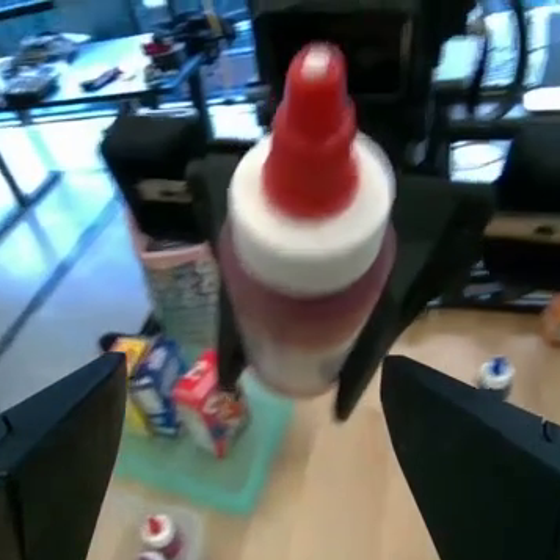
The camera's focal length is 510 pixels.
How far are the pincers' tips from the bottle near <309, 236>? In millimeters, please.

About 39 mm

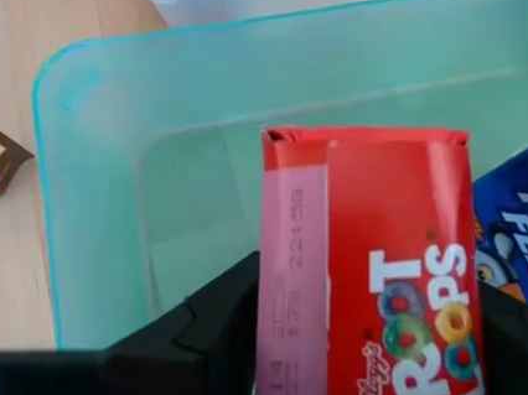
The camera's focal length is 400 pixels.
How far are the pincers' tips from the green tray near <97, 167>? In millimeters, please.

About 114 mm

